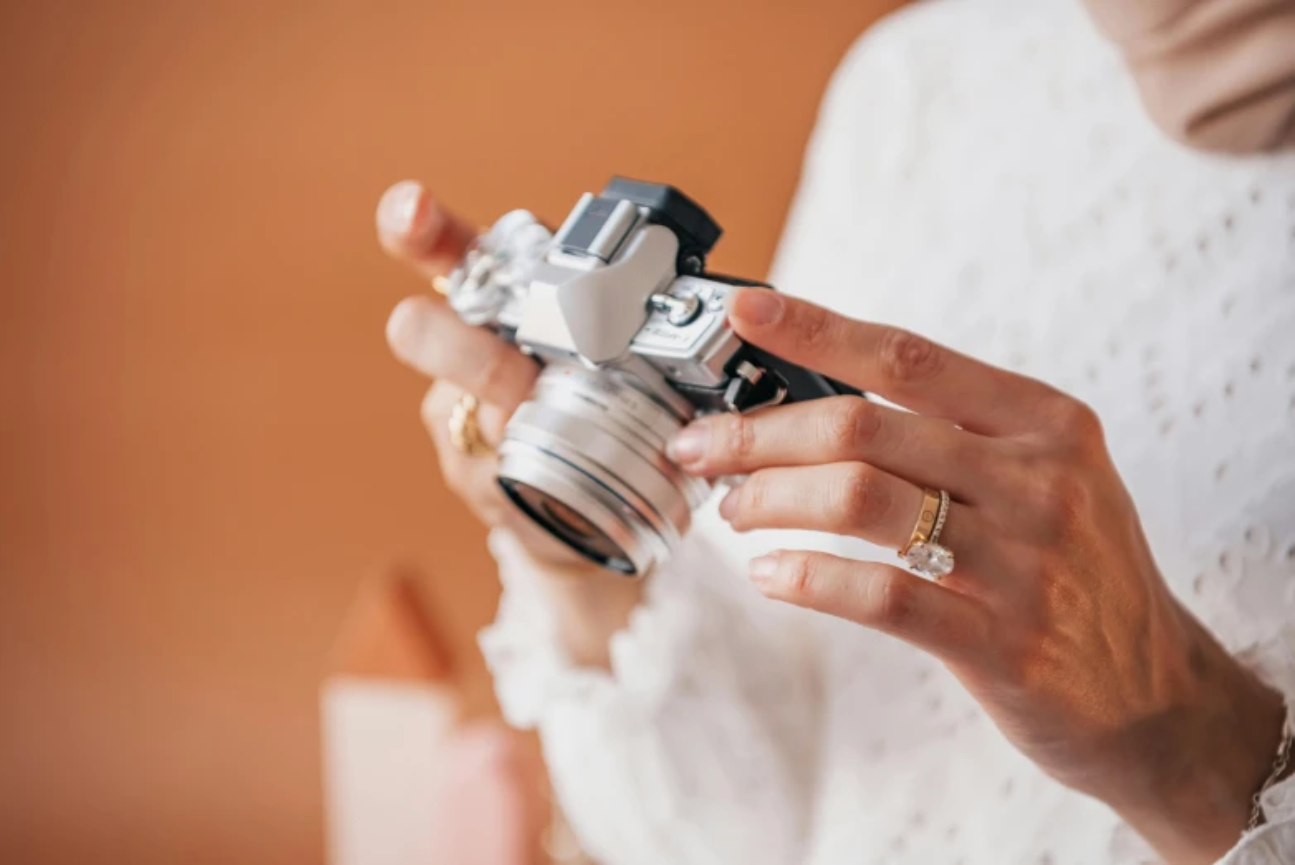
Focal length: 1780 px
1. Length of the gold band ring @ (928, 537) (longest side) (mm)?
roughly 20 millimeters
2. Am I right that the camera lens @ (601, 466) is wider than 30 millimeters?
yes
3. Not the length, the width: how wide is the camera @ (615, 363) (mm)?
roughly 99 millimeters
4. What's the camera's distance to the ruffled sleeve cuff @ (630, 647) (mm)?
roughly 559 millimeters
